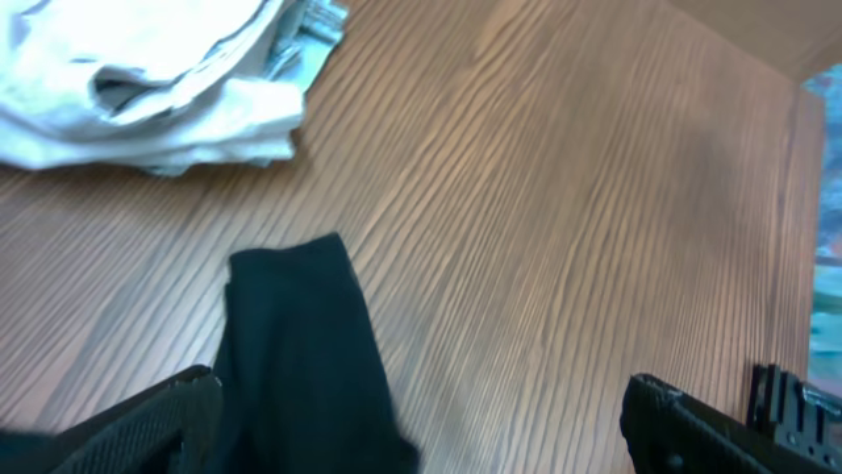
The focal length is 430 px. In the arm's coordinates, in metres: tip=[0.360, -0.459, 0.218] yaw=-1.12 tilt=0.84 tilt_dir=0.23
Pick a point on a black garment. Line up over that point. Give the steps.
Black garment: pixel (305, 402)
Where the gripper would land: (341, 395)
Offset right in the image ≈ -0.023 m
Offset up in the image ≈ -0.006 m
Image right, in the arm's axes = (cos(yaw), sin(yaw)) = (cos(-1.12), sin(-1.12)) = (0.436, -0.900)
Image up, in the arm's axes = (-sin(yaw), cos(yaw)) = (0.900, 0.436)
Move = offset right * image right + offset up * image up = -0.023 * (0.436, -0.900) + (-0.006) * (0.900, 0.436) = (-0.015, 0.018) m
Target = tip + move = (0.360, -0.459) + (-0.015, 0.018) = (0.345, -0.441) m
Length of the move = sqrt((-0.015)^2 + 0.018^2) = 0.023 m
Already lined up (within 0.02 m)? 0.023 >= 0.02, so no
